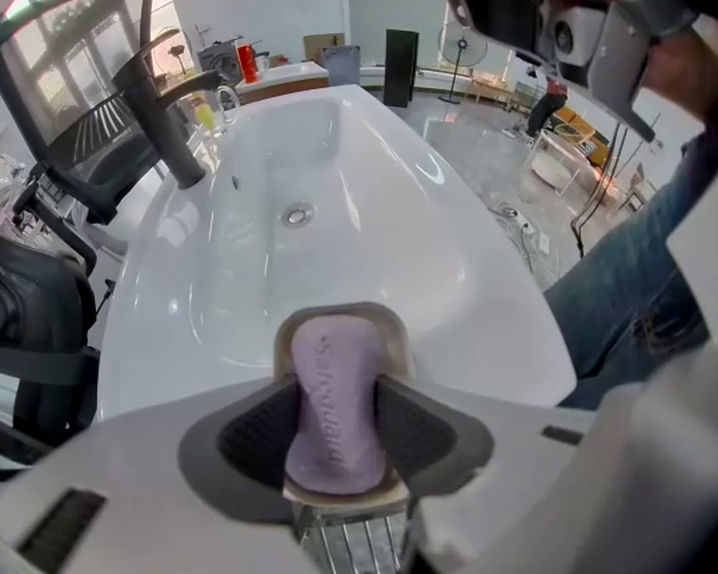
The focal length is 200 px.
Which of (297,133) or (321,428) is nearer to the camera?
(321,428)

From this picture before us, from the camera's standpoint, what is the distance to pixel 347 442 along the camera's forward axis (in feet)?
0.280

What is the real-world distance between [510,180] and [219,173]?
2170mm

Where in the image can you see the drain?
(299, 215)

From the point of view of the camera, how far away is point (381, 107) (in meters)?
0.300

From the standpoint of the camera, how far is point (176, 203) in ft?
0.657

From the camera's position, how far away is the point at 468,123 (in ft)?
6.751

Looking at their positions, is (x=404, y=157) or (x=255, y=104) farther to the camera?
(x=255, y=104)

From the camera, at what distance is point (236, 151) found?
0.283 m

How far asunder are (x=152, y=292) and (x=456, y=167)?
2047 millimetres

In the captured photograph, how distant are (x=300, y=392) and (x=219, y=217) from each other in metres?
0.245

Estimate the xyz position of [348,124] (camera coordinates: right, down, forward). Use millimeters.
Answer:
(-15, -314, 321)

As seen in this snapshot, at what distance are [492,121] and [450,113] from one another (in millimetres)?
690

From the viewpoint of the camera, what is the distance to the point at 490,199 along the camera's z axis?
1.333 m

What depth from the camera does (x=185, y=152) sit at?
181 millimetres

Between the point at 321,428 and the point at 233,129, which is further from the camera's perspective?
the point at 233,129

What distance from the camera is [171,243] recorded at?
0.586 ft

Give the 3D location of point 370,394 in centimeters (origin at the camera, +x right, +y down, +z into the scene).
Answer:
(0.7, 5.5, 9.7)
